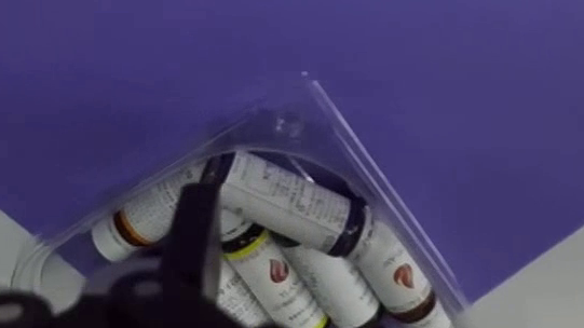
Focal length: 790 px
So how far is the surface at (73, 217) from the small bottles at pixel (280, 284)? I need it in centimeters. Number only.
10.1
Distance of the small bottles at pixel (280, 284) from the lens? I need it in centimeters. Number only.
34.9
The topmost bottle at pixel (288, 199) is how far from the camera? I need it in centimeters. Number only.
30.2
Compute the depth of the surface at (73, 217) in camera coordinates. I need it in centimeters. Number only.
36.6
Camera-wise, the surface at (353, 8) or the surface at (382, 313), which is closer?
surface at (353, 8)
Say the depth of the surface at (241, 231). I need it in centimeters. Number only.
33.9
